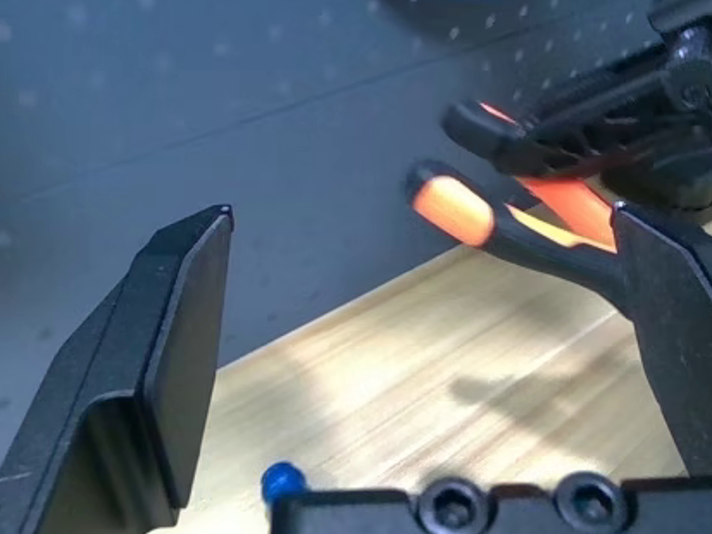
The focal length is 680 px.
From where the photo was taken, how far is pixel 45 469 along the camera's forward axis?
73mm

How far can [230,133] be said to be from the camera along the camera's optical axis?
0.961 feet

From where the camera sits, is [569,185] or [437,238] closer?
[569,185]

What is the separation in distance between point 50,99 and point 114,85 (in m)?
0.023

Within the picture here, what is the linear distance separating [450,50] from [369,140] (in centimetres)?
6.3

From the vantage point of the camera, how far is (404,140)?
353 mm

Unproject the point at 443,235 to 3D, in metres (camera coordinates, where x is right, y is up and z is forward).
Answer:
(0.054, 0.020, 0.413)

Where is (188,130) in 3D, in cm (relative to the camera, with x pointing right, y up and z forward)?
(-6.9, 5.7, 28.2)

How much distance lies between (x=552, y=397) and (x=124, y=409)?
0.274m

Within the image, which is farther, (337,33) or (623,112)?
(337,33)

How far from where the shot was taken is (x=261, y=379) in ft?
1.136

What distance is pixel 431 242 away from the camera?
0.409m

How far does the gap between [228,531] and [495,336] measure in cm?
16.2

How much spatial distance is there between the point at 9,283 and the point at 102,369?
0.696 feet

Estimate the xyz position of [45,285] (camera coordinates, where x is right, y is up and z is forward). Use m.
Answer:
(-0.123, -0.007, 0.279)

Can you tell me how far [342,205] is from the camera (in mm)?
351

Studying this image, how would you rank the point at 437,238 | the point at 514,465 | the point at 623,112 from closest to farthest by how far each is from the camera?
the point at 623,112 < the point at 514,465 < the point at 437,238

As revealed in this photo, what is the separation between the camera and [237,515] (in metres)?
0.290

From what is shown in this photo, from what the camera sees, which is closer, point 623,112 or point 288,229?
point 623,112

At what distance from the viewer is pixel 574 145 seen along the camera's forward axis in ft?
0.736

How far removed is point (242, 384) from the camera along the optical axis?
34.5 cm

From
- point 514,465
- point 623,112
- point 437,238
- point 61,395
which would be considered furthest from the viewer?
point 437,238

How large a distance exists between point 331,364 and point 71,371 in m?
0.270
